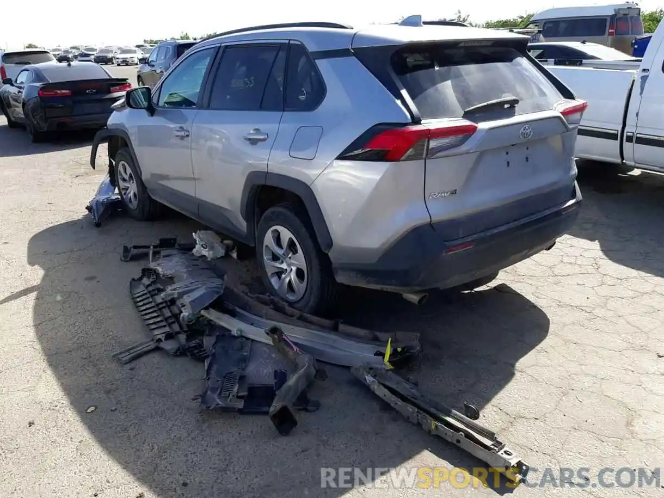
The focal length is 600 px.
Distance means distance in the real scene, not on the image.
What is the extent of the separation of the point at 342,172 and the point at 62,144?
32.5 ft

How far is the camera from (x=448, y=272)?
333cm

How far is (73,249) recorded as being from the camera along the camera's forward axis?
5673 mm

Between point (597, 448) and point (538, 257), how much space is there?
2596mm

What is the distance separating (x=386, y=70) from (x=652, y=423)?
2.31m

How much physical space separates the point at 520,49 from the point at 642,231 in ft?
9.26

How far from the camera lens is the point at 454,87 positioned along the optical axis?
11.0 feet

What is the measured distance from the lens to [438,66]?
3394mm

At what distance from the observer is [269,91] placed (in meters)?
4.05

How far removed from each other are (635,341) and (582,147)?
3.84 meters

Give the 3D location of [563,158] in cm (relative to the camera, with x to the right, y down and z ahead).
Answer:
(150, -59, 386)

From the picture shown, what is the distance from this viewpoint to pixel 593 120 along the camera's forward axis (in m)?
6.84

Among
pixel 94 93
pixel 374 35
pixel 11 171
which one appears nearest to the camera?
pixel 374 35

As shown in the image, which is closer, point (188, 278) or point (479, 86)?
point (479, 86)

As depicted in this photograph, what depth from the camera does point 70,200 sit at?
7.41 metres

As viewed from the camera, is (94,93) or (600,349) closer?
(600,349)

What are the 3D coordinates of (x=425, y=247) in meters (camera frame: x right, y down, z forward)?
(0.51, -0.01, 3.23)

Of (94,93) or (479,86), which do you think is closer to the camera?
(479,86)

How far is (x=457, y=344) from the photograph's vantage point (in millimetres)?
3823

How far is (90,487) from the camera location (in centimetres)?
272

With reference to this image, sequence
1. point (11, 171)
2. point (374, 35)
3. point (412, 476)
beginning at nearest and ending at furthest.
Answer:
point (412, 476) → point (374, 35) → point (11, 171)

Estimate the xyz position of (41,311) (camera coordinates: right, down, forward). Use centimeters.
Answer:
(-216, 47, 442)

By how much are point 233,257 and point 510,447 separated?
3085mm
